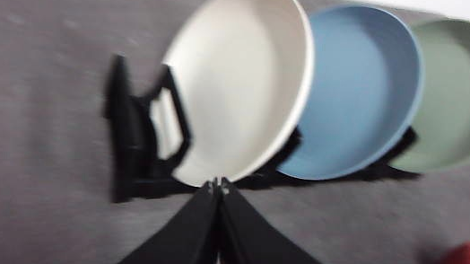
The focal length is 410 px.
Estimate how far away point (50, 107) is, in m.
0.433
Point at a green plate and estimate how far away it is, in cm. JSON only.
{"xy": [455, 124], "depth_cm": 48.6}
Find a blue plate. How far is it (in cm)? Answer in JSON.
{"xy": [359, 112], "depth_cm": 42.3}
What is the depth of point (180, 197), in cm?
40.7
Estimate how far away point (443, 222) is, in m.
0.505
